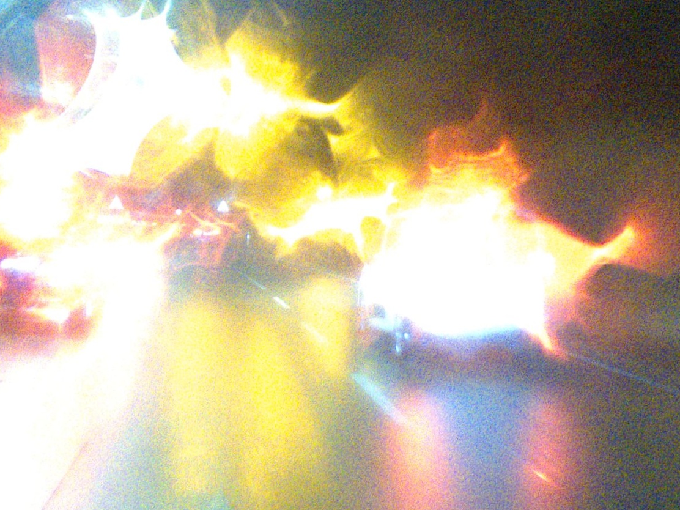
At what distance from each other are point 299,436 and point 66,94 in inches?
920

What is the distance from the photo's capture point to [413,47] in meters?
39.2

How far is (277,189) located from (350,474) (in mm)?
71001

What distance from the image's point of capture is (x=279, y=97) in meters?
39.0

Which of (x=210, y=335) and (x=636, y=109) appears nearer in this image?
(x=210, y=335)

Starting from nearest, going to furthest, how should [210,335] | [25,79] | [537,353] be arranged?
[537,353], [210,335], [25,79]

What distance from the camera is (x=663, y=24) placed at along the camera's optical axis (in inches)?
1019

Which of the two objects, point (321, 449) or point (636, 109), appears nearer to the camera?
point (321, 449)

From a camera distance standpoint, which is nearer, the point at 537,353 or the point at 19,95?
the point at 537,353

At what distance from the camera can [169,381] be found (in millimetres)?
9901

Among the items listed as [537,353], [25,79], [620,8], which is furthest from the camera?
[25,79]

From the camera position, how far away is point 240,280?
3043 inches

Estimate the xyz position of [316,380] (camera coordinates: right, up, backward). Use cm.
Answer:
(-25, -124, -1033)

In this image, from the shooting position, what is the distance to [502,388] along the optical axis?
1107 cm

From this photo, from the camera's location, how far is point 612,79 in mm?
25639

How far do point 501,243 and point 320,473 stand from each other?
511cm

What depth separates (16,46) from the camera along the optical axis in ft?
92.1

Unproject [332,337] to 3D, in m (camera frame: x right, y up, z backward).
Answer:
(-0.11, -1.14, -14.40)

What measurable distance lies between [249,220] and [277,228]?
7.55ft

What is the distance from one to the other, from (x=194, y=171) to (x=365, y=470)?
2806 inches

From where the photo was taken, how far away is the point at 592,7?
2183cm

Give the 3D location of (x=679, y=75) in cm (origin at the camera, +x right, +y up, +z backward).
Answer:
(810, 410, -2424)

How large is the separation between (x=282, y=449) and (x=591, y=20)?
17.0 meters
